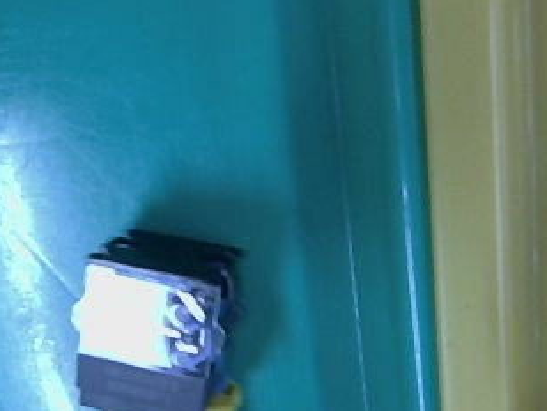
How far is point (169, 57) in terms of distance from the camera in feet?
0.661

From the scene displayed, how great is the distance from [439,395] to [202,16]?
0.345ft

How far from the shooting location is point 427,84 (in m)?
0.181

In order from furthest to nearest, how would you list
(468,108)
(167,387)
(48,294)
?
(48,294)
(167,387)
(468,108)

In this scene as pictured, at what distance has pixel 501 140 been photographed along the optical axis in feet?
0.560

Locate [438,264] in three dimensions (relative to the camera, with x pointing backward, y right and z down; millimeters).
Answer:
(-188, 36, 13)

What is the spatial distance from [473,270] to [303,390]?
6.4 centimetres

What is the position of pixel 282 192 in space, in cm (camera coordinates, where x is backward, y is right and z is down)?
(-20.9, 0.2, -0.3)

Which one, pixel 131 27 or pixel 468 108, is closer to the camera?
pixel 468 108

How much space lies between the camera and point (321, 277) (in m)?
0.215

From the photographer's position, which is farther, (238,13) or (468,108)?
(238,13)

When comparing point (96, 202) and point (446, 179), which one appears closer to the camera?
point (446, 179)

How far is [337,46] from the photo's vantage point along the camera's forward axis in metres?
0.197

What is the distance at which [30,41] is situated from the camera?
20.3 cm

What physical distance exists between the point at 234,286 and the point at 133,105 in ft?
0.172

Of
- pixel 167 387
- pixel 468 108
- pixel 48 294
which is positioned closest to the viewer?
pixel 468 108

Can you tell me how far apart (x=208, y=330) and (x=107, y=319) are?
0.024 m

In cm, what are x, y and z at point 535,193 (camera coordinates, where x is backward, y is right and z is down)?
(-19.6, 5.9, -0.3)

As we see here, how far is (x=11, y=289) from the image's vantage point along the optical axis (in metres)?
0.224

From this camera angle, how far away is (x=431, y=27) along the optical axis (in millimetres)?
176

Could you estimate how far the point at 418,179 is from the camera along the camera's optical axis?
0.605ft

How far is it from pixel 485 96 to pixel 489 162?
1.3 cm

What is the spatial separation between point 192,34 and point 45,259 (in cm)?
7.4
